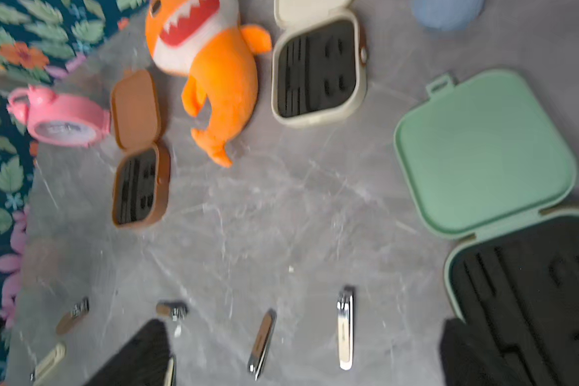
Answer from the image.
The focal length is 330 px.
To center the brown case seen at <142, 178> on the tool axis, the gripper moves 21 centimeters to the left and 16 centimeters down.
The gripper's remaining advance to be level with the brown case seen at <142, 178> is 35 centimeters.
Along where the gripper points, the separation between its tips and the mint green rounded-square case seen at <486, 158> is 16 centimeters.
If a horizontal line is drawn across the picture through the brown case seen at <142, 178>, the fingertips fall below it.
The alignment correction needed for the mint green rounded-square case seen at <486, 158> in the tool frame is 15 centimeters to the right and 3 centimeters down.
